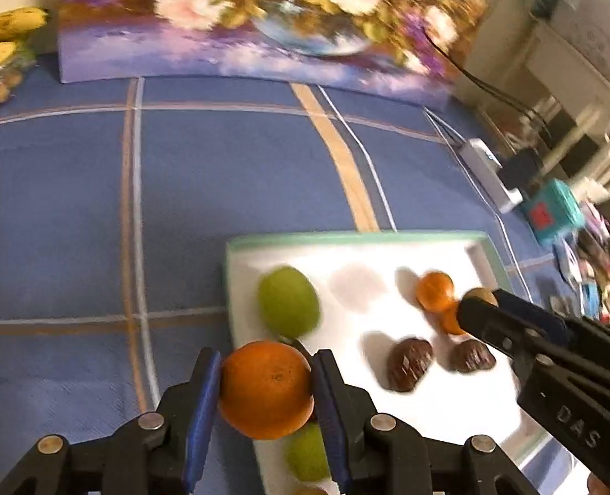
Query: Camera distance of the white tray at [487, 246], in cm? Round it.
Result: approximately 34 cm
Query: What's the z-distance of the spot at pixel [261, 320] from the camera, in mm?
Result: approximately 233 mm
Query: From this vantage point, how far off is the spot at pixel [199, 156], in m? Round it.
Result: approximately 0.29 m
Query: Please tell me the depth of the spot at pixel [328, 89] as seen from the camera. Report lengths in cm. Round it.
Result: approximately 44 cm
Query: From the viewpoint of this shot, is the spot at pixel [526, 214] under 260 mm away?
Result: no
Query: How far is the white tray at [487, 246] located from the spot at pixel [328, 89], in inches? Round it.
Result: approximately 11 in
